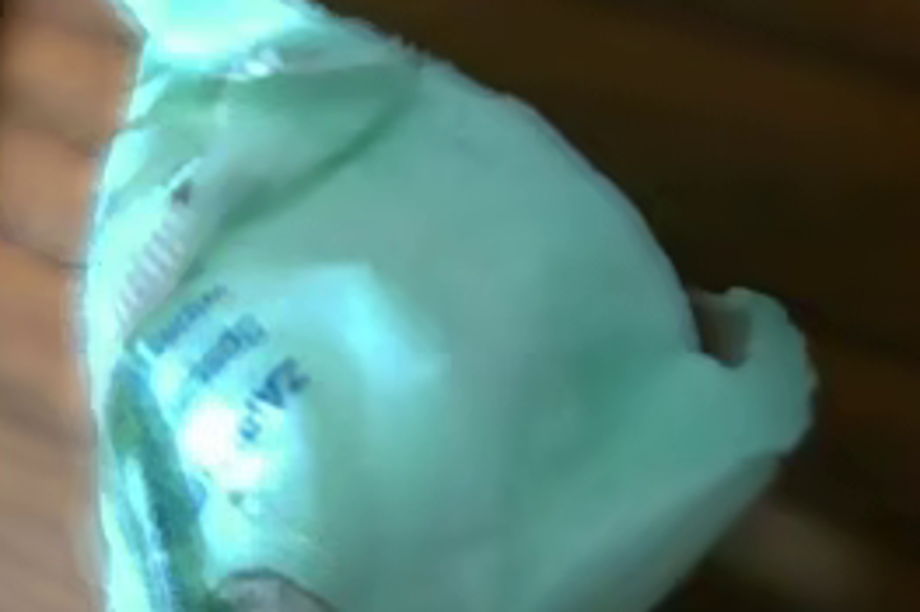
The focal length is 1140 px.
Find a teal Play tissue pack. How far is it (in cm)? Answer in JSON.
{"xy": [435, 452], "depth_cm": 7.0}
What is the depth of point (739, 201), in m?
0.085
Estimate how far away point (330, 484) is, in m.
0.070
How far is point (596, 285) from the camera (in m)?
0.077
